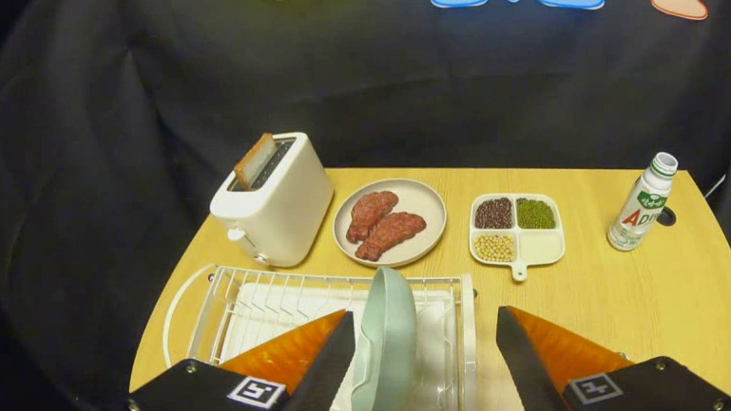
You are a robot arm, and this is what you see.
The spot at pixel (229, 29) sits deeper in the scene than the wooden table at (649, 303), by two hundred twenty-one millimetres.
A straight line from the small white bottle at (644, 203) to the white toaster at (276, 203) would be five hundred eleven millimetres long.
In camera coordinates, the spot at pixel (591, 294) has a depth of three hundred thirty millimetres.
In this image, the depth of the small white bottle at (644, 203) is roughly two hundred seventy-nine millimetres.
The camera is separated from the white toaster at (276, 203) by four hundred forty-eight millimetres.
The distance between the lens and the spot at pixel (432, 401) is two hundred ninety-nine millimetres.
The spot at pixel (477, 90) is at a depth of five hundred thirty-nine millimetres.
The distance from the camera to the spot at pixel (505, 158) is six hundred fifty-two millimetres.
